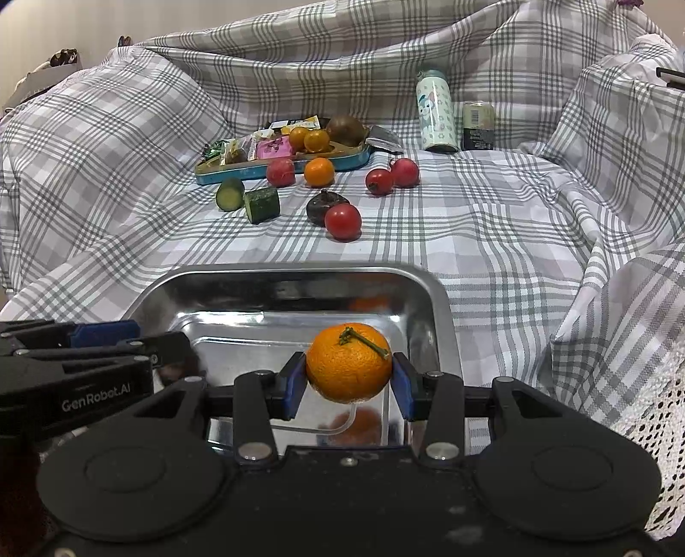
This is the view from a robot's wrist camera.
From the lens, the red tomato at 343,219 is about 289 millimetres away.
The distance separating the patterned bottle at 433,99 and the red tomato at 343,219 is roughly 359 millimetres.
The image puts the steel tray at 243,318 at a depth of 255 millimetres.
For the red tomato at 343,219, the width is 34 millimetres.
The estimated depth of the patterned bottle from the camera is 485 millimetres.
